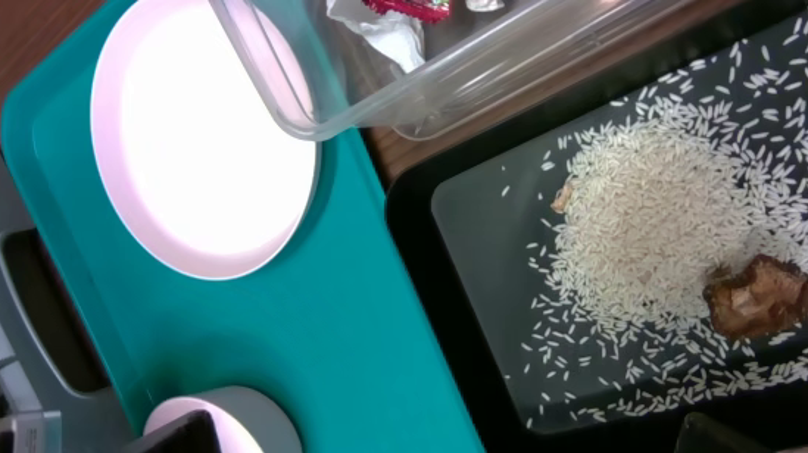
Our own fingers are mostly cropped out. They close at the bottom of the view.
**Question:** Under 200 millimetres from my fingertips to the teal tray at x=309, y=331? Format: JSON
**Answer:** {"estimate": false}

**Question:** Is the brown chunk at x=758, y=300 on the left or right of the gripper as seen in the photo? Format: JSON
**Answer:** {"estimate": "right"}

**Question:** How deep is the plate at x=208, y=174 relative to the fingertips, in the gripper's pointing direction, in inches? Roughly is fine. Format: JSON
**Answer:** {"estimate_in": 10}

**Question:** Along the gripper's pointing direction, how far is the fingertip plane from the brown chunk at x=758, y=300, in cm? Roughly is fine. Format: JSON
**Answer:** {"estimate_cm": 12}

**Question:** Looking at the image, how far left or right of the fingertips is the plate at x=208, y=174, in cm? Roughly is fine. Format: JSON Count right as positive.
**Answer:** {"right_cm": -17}

